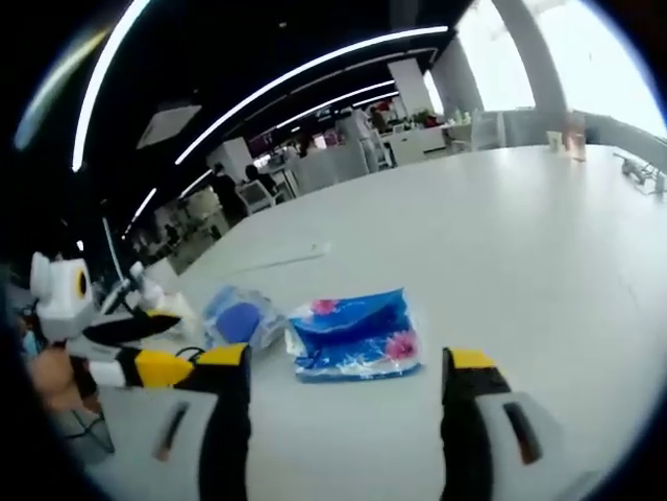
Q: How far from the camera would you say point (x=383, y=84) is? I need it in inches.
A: about 158.5 inches
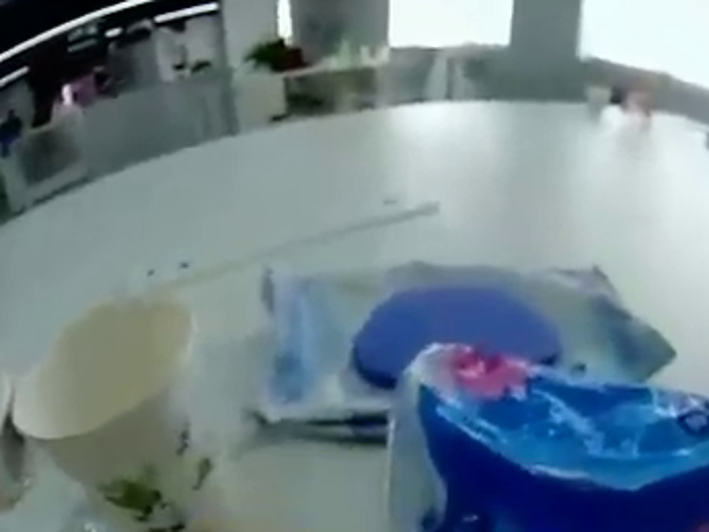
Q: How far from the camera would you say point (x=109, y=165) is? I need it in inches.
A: about 41.0 inches
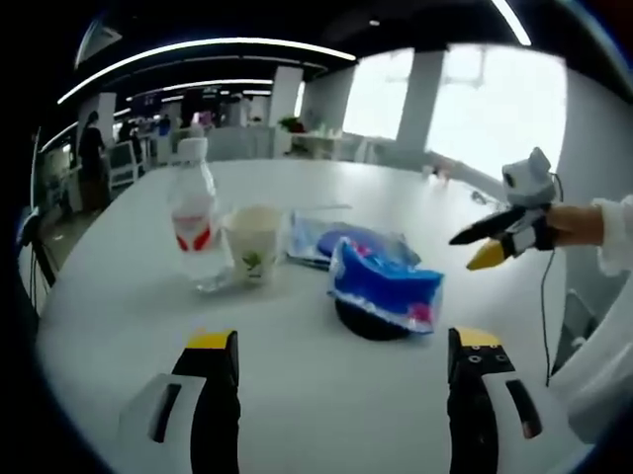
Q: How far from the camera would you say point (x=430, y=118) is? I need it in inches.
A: about 87.9 inches
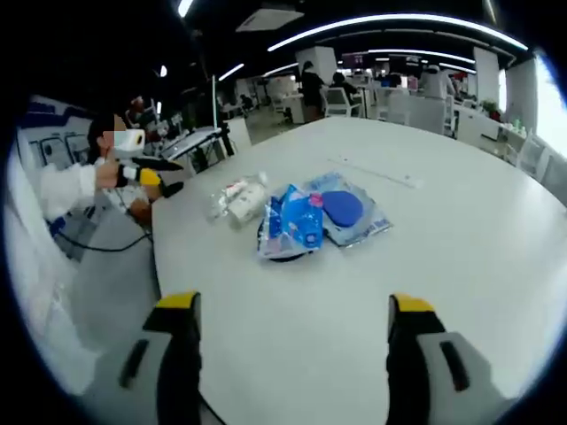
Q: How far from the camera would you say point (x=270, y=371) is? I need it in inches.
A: about 6.5 inches
